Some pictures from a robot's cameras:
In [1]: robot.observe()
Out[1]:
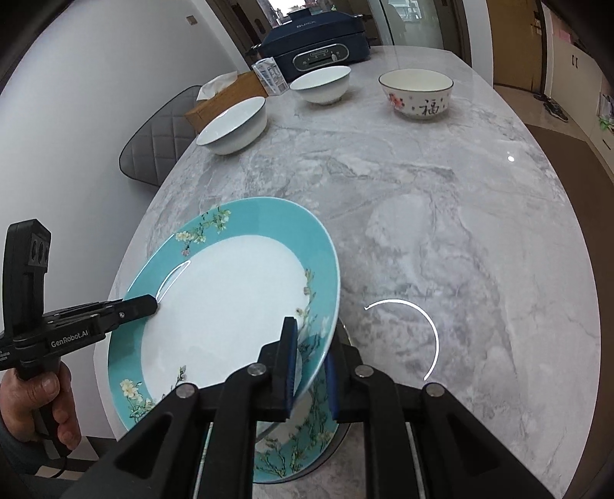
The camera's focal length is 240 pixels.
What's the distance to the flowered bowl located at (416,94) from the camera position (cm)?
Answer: 22.0
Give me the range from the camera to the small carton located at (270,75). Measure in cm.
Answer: 44.4
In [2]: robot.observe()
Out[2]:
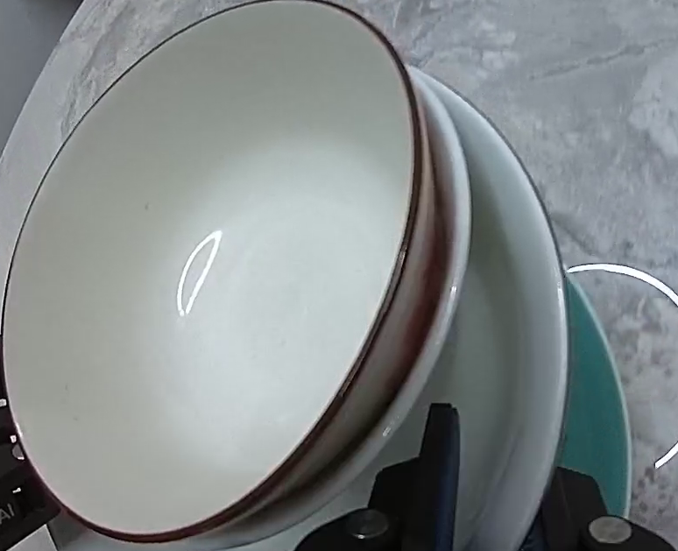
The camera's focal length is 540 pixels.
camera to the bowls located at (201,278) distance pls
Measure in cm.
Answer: 15.3
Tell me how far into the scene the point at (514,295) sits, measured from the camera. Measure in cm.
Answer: 10.0
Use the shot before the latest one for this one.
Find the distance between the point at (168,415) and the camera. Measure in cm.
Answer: 5.2
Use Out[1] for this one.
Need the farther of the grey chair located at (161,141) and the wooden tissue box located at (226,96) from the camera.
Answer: grey chair
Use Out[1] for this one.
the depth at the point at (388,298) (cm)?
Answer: 18.9
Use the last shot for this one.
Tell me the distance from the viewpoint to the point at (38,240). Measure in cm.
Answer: 13.4
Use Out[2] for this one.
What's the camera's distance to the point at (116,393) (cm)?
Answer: 13.6
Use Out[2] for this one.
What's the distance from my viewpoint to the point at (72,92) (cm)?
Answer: 40.1
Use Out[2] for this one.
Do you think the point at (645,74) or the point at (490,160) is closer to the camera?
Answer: point at (490,160)
